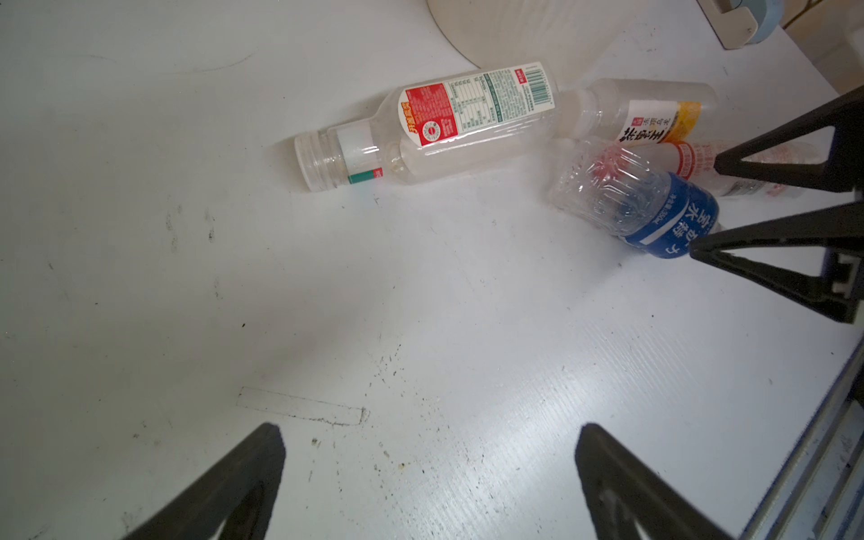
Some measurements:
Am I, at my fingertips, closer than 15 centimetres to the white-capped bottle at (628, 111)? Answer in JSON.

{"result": false}

